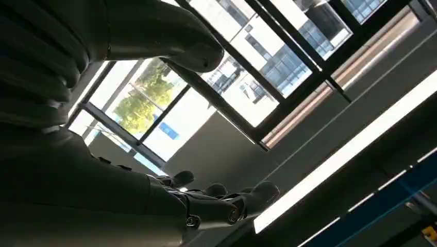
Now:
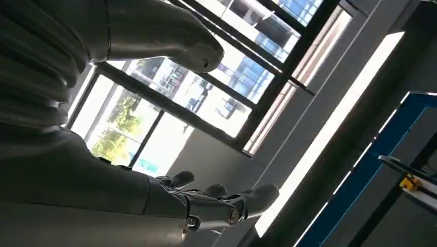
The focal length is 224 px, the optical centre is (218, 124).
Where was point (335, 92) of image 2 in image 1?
[375, 102]
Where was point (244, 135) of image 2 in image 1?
[266, 126]
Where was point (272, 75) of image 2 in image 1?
[310, 71]
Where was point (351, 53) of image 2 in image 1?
[406, 62]
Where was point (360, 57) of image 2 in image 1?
[416, 70]
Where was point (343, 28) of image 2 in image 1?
[405, 32]
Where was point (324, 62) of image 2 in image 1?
[372, 67]
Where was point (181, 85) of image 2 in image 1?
hidden
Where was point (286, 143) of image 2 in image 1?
[307, 144]
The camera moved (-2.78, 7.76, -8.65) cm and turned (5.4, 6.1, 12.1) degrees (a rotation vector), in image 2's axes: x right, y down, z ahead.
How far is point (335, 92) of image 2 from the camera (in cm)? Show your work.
Match in image 1: (375, 102)
Lens distortion: small
With the camera's turn undone = (375, 102) rotated by (-5.4, -6.1, -12.1) degrees = (335, 96)
Disparity in y = 96 - 92 = 4 px, too small to triangulate
Depth ~ 341.5 cm
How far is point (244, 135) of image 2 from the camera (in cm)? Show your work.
Match in image 1: (266, 126)
Lens distortion: small
With the camera's turn undone = (266, 126) rotated by (-5.4, -6.1, -12.1) degrees = (243, 139)
Disparity in y = 139 - 135 = 4 px, too small to triangulate
Depth ~ 356.5 cm
